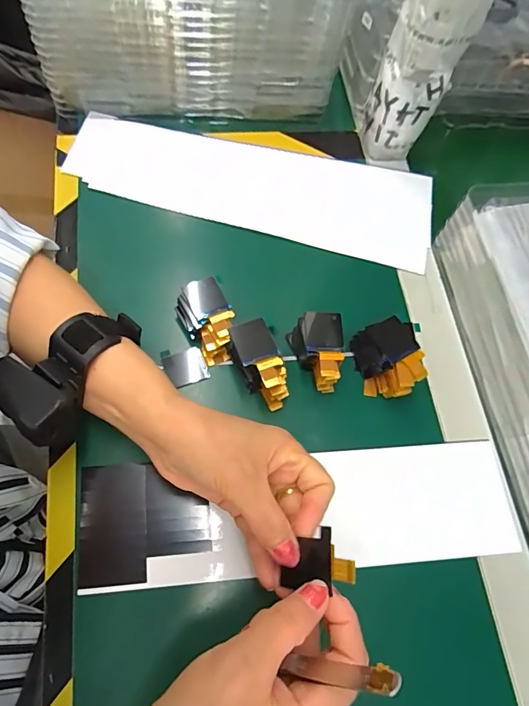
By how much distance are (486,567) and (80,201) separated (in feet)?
1.475

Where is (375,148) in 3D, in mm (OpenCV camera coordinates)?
(105, -191, 446)

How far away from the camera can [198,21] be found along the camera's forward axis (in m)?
0.381

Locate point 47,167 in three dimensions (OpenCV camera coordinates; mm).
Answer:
(-400, -325, 784)

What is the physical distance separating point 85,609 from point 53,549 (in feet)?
0.148

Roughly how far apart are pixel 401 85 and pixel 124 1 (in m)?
0.234

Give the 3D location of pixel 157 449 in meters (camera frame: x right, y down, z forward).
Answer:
(-0.066, 0.062, 0.241)

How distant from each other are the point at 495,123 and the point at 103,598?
60.3 centimetres

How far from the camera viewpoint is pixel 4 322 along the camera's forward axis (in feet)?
0.893

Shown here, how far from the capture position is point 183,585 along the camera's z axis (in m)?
0.255

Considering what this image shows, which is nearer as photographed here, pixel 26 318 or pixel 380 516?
pixel 26 318

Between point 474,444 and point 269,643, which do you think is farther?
point 474,444

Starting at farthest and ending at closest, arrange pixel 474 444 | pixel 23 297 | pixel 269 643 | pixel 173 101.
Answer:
1. pixel 173 101
2. pixel 474 444
3. pixel 23 297
4. pixel 269 643

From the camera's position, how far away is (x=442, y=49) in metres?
0.366

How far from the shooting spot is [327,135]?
469mm

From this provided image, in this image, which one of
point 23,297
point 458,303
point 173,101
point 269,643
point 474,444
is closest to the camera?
point 269,643

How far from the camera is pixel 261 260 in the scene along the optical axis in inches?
16.02

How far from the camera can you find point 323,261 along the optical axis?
402mm

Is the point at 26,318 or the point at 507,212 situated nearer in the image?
the point at 26,318

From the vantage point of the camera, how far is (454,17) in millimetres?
350

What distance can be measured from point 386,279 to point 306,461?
0.216m

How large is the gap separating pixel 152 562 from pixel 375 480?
0.174 metres

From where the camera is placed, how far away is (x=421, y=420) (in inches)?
13.21
